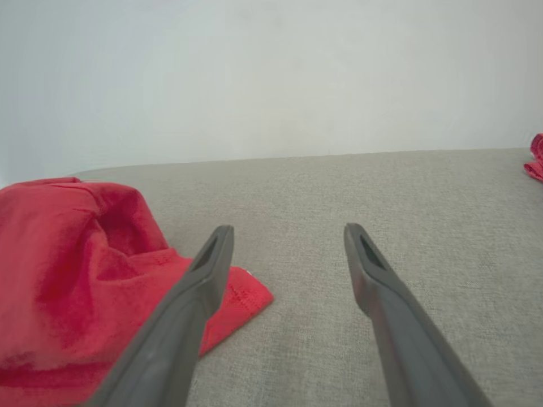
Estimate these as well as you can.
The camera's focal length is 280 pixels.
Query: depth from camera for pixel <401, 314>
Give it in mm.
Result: 66 mm.
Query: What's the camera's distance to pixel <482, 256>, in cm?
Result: 18.3 cm.
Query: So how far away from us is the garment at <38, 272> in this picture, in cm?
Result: 15.4 cm.
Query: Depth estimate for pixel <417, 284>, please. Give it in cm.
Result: 17.7 cm.
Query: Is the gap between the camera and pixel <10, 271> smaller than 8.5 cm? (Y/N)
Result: N.
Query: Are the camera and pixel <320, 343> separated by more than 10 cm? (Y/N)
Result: Y.
